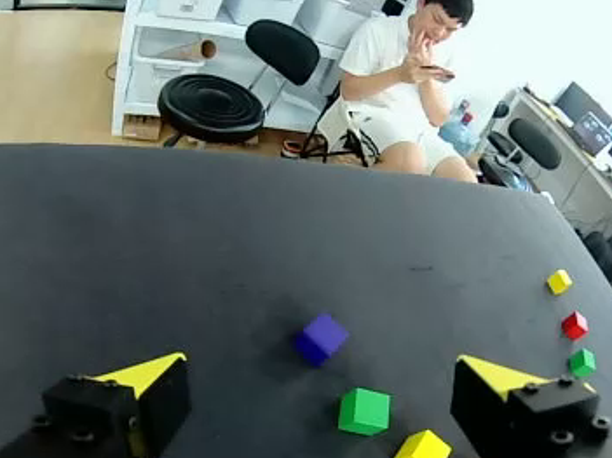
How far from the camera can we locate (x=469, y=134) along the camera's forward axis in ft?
6.642

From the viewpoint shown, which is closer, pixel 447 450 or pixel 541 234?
pixel 447 450

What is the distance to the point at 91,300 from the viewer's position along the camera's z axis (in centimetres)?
25.9

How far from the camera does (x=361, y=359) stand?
1.058ft

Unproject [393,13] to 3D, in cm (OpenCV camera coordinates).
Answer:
(44.5, -112.8, 163.7)

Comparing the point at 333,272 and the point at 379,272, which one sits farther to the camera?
the point at 379,272

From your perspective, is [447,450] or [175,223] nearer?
[447,450]

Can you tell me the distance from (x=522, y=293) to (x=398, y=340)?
0.909 ft

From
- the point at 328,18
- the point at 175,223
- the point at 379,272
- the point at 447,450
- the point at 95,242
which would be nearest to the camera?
the point at 447,450

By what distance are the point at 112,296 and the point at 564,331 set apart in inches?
24.22

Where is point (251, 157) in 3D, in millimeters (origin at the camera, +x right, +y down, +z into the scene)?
(-69, -91, 461)

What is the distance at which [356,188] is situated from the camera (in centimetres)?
49.9

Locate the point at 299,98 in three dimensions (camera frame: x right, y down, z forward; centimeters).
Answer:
(-4.1, -70.7, 190.0)

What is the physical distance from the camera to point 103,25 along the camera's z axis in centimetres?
213.9

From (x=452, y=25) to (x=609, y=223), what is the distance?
240.6cm

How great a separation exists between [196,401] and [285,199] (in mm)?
255

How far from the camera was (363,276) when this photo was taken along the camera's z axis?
394mm

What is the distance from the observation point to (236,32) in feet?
4.122

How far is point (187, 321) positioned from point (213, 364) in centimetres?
4.3

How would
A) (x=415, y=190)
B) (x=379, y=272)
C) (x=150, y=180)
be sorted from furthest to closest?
(x=415, y=190), (x=379, y=272), (x=150, y=180)

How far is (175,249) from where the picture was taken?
12.81 inches

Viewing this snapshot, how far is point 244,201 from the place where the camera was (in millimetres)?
403

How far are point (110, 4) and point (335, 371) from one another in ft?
10.871
